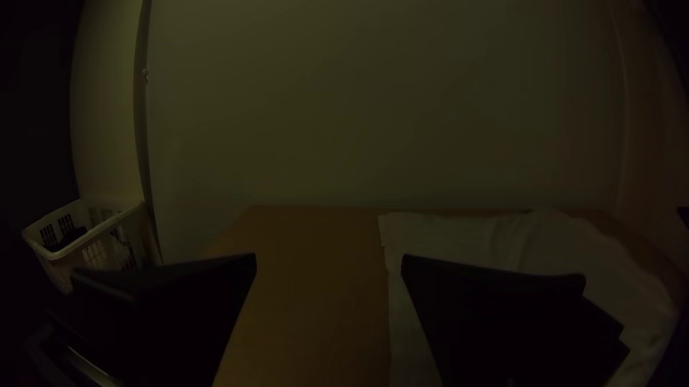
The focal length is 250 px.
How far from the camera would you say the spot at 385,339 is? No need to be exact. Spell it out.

twenty-one centimetres

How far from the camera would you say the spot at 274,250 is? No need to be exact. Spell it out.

thirty-eight centimetres

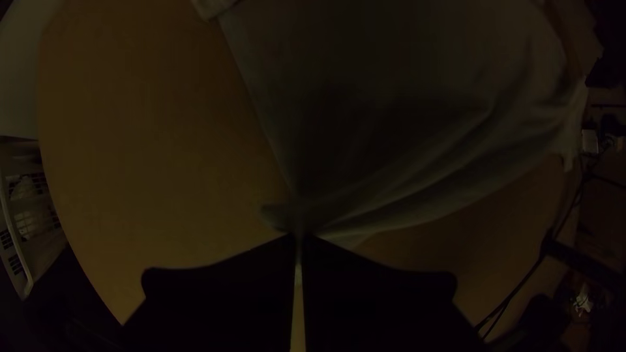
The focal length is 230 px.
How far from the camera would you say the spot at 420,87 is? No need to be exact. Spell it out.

thirteen centimetres

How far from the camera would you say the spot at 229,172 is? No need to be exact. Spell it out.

fifteen centimetres

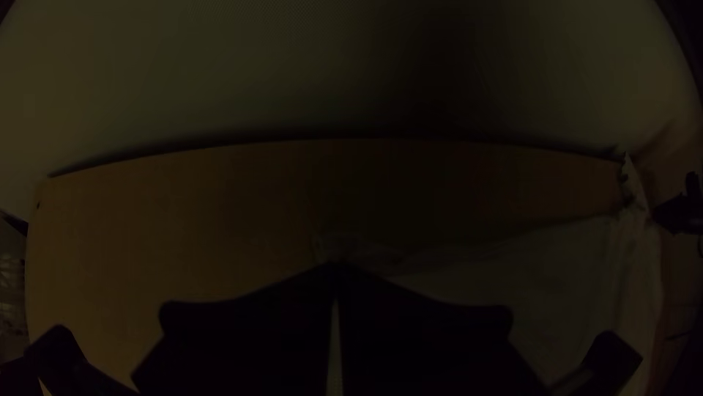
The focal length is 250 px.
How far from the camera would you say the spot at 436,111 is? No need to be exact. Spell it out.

sixteen centimetres

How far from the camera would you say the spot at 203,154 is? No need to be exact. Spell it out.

fourteen centimetres

